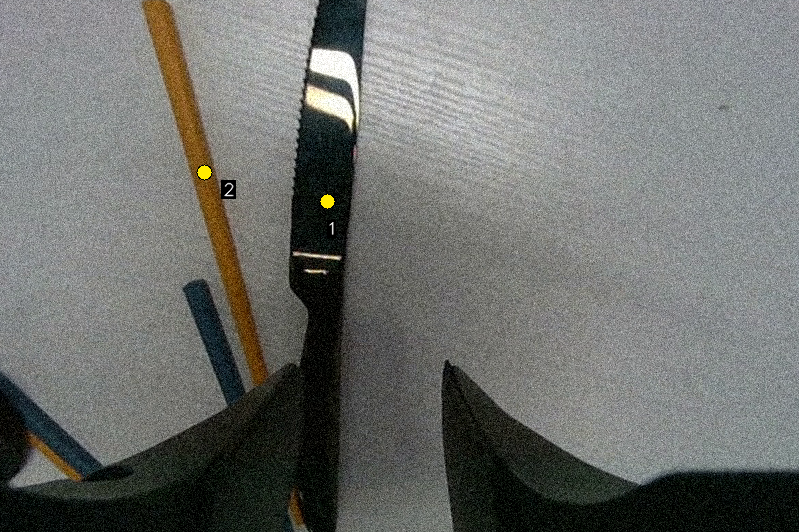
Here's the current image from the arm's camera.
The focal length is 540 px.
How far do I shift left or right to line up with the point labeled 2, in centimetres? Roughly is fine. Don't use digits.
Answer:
Six centimetres left.
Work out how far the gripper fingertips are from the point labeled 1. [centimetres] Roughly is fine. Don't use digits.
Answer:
Six centimetres.
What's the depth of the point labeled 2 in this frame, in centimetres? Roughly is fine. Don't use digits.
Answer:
Seventeen centimetres.
